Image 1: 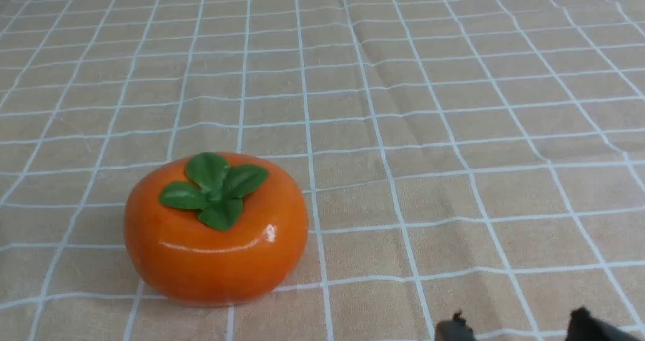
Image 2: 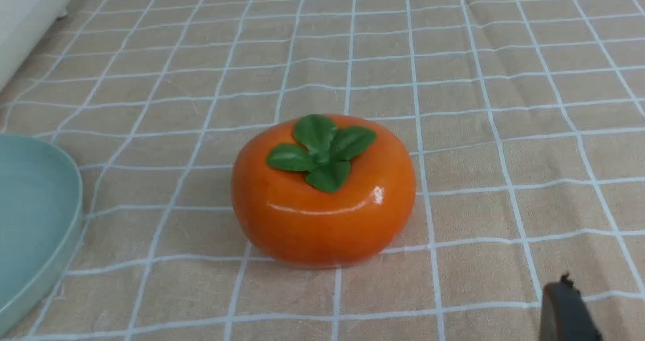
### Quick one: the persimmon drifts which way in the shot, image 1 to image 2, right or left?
right

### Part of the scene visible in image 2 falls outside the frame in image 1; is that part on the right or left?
left

